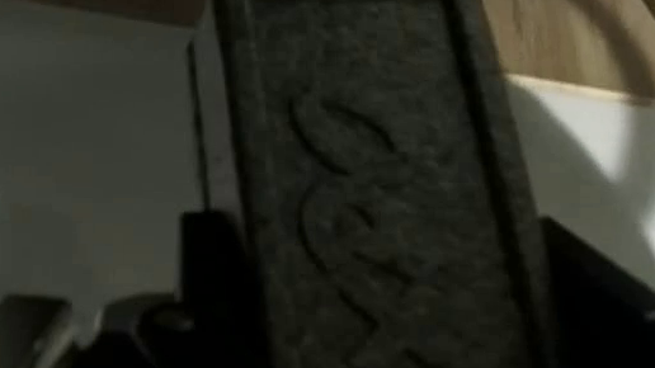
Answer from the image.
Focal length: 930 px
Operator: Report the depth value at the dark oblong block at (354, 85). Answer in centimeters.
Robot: 15.8
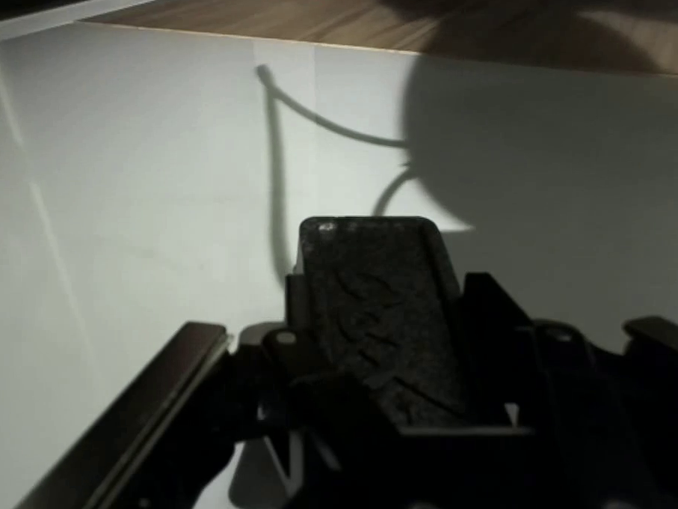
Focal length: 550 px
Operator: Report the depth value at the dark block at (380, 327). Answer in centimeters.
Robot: 14.9
